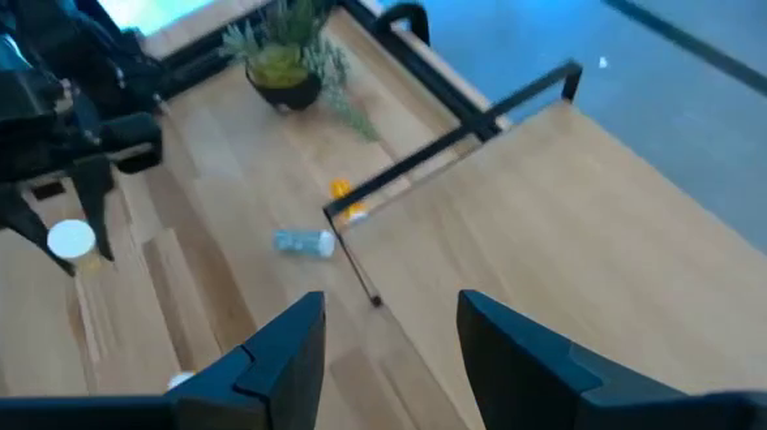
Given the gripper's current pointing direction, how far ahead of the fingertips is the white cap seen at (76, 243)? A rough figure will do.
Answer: 16 cm
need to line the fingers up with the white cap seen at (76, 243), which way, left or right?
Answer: left
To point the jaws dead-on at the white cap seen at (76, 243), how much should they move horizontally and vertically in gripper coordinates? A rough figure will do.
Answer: left by 19 cm / down by 4 cm
